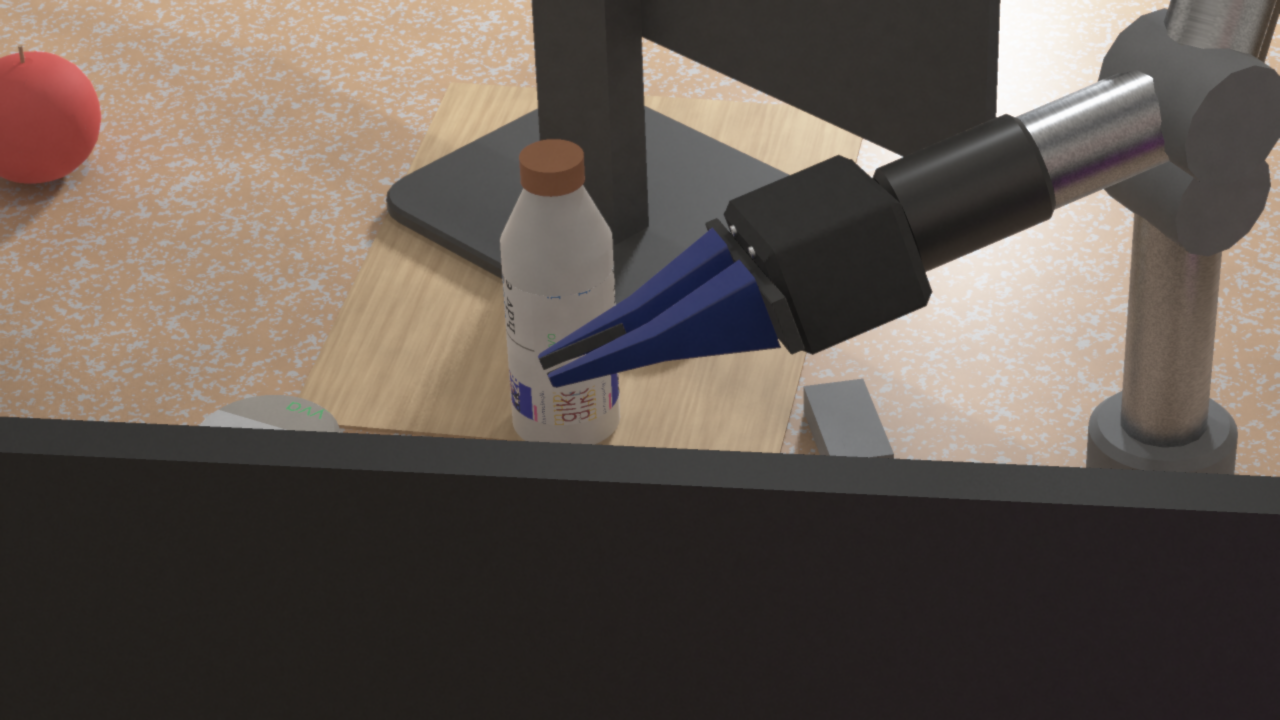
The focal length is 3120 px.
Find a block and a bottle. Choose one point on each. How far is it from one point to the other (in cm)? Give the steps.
Block: pixel (845, 420), depth ~ 149.7 cm
Bottle: pixel (556, 295), depth ~ 145.6 cm
Difference across the image ~ 15.0 cm
Depth difference = 149.7 - 145.6 = 4.1 cm
Total distance = sqrt(difference across the image**2 + depth difference**2) = sqrt(15.0**2 + 4.1**2) = 15.6 cm
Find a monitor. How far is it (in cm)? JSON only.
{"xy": [688, 174], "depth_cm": 169.5}
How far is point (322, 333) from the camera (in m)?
1.60
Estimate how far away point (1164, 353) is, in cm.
140.9
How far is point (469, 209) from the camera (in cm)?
167.3
